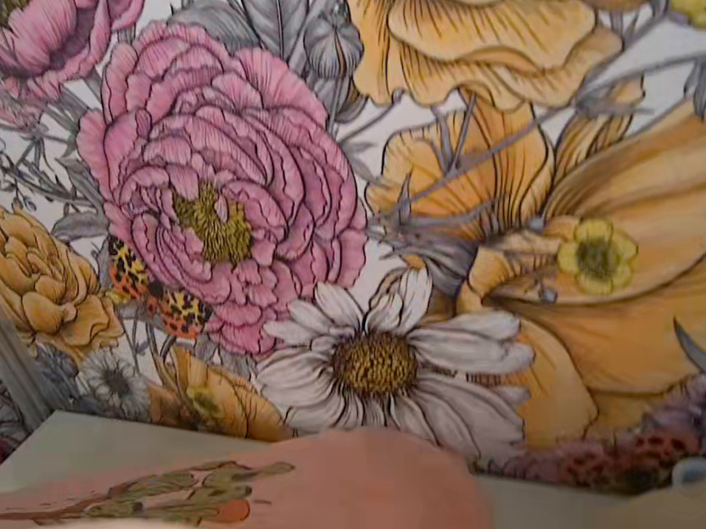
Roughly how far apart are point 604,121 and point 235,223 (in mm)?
359

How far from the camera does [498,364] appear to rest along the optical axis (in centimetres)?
56.5

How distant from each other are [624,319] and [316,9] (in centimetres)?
35.2

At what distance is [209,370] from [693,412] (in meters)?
0.542

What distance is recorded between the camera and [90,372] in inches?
34.01

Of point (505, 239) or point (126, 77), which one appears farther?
point (126, 77)

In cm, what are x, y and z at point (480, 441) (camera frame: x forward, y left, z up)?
(62.4, -13.7, -18.2)

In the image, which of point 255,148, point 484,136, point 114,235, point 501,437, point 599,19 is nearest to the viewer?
point 599,19

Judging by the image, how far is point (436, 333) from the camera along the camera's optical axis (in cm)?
57.4

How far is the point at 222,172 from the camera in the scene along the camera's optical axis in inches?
22.73

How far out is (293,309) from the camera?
24.89 inches

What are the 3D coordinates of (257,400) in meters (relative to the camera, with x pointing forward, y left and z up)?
(0.738, 0.127, -0.169)

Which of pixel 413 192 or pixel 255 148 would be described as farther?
pixel 255 148

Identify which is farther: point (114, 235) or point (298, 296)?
point (114, 235)

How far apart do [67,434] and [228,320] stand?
1.306 ft

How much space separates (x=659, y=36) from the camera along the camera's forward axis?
0.390m

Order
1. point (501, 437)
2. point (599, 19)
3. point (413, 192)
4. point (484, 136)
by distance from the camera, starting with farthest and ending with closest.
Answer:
point (501, 437) → point (413, 192) → point (484, 136) → point (599, 19)

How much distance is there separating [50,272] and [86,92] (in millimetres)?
288

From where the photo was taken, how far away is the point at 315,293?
0.609 metres

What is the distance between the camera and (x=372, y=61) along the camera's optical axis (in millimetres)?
468

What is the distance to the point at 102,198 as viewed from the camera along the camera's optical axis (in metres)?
0.662

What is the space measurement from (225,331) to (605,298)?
1.392 feet

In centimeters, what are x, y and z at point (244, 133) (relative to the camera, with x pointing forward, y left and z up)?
(54.5, 10.5, 11.5)
